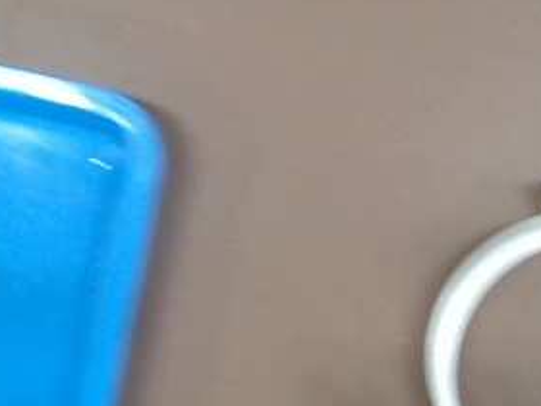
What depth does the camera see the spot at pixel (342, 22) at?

41.0 centimeters.

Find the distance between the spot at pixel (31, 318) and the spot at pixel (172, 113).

14.3 centimeters.

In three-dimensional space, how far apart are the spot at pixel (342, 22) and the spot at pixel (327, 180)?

8.6 centimeters.

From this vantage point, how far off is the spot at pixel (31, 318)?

42.4 centimeters.

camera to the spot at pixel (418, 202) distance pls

41.5 centimeters.

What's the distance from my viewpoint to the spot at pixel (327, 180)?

41.6 centimeters.

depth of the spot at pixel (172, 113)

41.5 centimeters.

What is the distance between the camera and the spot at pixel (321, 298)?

42.0 centimeters.

